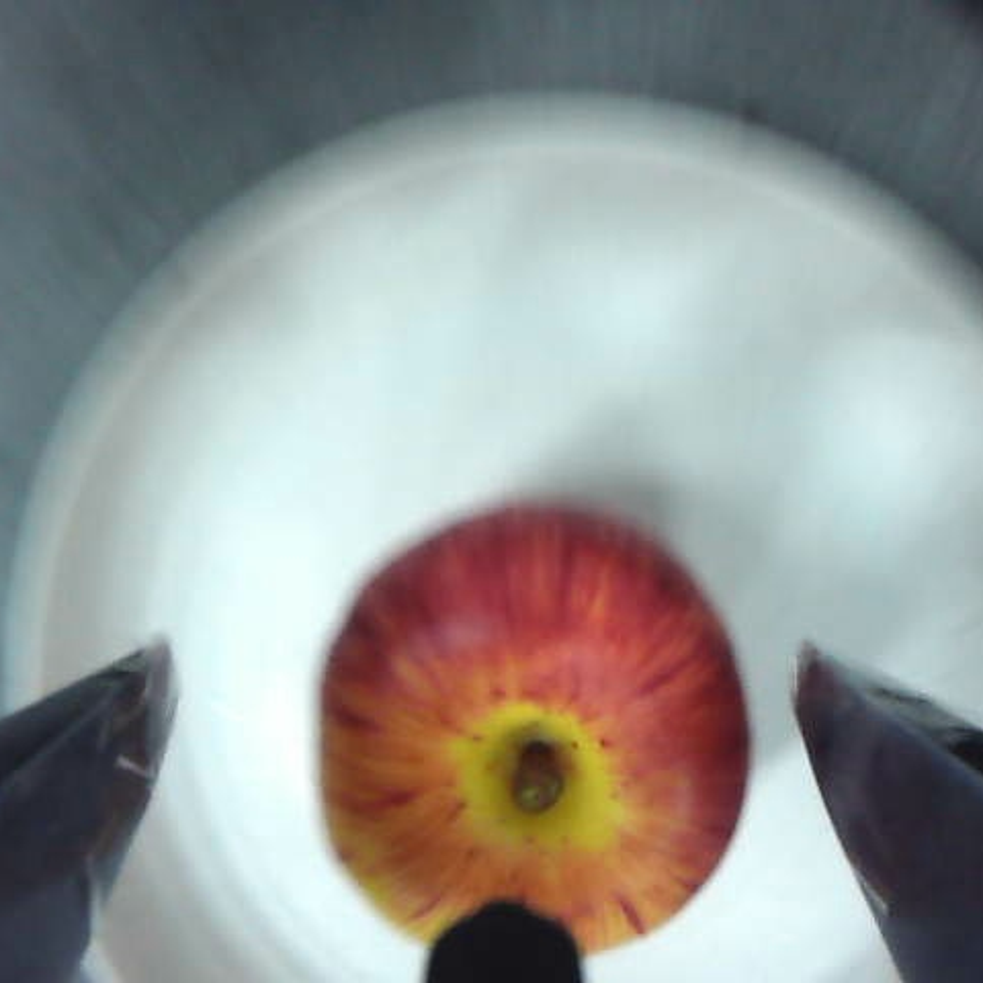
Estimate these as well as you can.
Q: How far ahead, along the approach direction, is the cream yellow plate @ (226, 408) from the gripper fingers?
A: 2.9 inches.
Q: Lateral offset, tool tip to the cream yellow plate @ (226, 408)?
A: Probably 2.2 inches left.
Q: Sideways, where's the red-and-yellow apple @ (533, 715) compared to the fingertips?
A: About 0.2 inches right, I think.
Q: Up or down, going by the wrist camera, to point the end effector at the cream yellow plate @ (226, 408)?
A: The gripper should go up.
